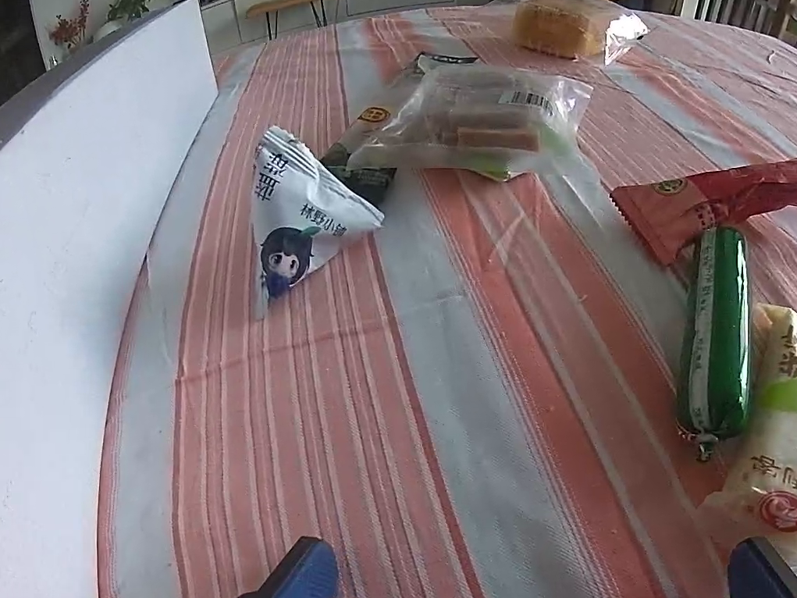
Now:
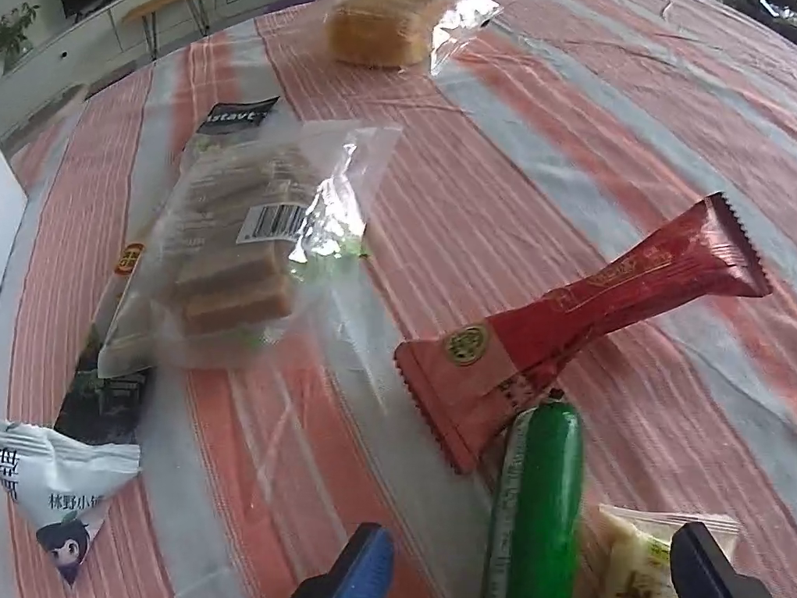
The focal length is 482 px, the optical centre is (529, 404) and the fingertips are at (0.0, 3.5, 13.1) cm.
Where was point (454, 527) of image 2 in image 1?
[657, 296]
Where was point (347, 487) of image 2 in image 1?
[572, 264]
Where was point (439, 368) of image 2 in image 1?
[648, 200]
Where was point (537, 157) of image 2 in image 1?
[689, 127]
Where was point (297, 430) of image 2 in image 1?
[530, 227]
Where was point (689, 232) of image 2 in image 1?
out of view
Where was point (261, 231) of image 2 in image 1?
[518, 101]
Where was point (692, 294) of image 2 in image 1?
out of view
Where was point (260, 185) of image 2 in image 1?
[504, 84]
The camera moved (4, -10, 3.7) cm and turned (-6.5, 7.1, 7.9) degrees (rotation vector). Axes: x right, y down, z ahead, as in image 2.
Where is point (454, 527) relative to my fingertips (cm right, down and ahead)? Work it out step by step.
In image 1: (657, 296)
Lens distortion: small
Without the rotation = (657, 296) rotated by (6.5, -7.1, -7.9) degrees = (578, 227)
Parallax in y = 227 − 527 = -300 px
Pixels from centre = 227 − 404 = -177 px
Depth = (focal length × move down − pixels from centre × move ahead) ÷ parallax = (482 × (-10) − (-177) × 3.7) ÷ (-300) = (-4820 − (-654.9)) ÷ (-300) = -4165.1 ÷ (-300) = 13.9 cm
Right of the camera ≈ -2.2 cm
Down from the camera ≈ 3.7 cm
Offset = (right, down, depth) − fingertips = (-2.2, 3.7, 13.9) − (0.0, 3.5, 13.1) = (-2.2, 0.2, 0.8) cm
Is that point where the fingertips would close? maybe
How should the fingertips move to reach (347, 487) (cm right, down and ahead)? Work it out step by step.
In image 1: (572, 264)
Lens distortion: small
Without the rotation = (572, 264) rotated by (6.5, -7.1, -7.9) degrees = (489, 202)
Parallax in y = 202 − 487 = -285 px
Pixels from centre = 202 − 404 = -202 px
Depth = (focal length × move down − pixels from centre × move ahead) ÷ parallax = (482 × (-10) − (-202) × 3.7) ÷ (-285) = (-4820 − (-747.4)) ÷ (-285) = -4072.6 ÷ (-285) = 14.3 cm
Right of the camera ≈ -5.7 cm
Down from the camera ≈ 2.6 cm
Offset = (right, down, depth) − fingertips = (-5.7, 2.6, 14.3) − (0.0, 3.5, 13.1) = (-5.7, -0.9, 1.2) cm
Is that point where the fingertips would close? no
